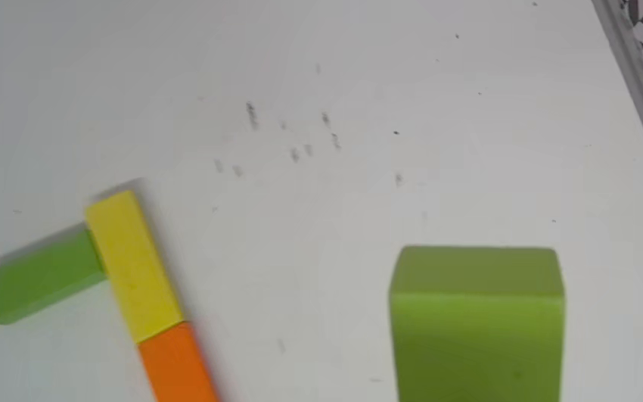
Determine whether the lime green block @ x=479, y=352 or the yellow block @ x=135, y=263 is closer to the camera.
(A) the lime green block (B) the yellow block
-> (A)
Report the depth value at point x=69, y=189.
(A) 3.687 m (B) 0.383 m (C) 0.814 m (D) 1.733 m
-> (B)
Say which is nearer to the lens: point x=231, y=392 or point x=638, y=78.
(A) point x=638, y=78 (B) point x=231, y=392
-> (B)
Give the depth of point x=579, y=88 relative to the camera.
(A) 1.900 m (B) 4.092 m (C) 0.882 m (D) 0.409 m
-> (D)
